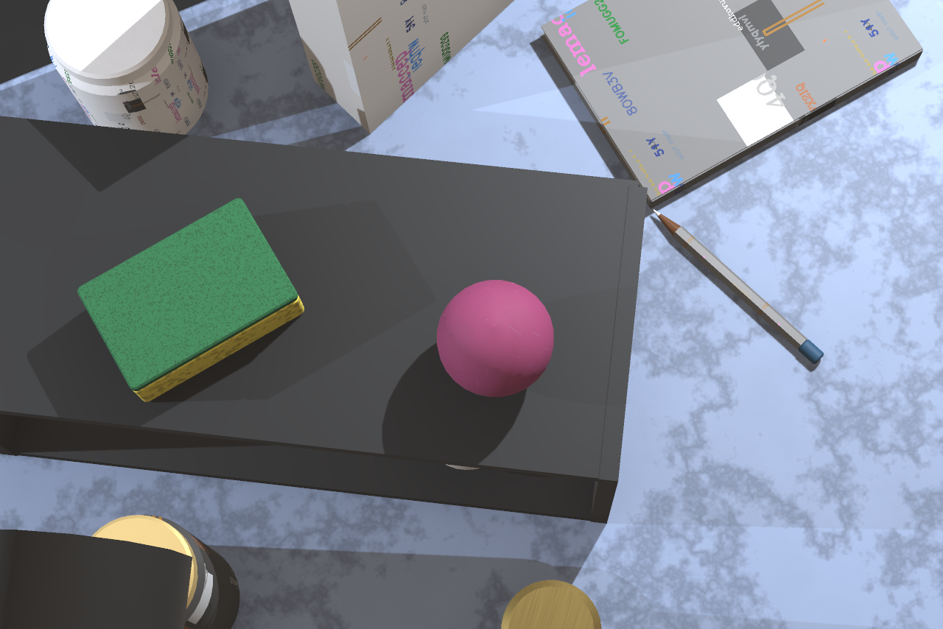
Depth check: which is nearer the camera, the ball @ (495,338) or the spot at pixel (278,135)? The nearer one is the ball @ (495,338).
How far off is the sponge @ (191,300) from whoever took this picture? I'd estimate 92.1 centimetres.
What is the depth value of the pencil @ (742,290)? Its depth is about 109.7 centimetres.
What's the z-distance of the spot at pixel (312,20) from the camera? Estimated at 102.7 centimetres.
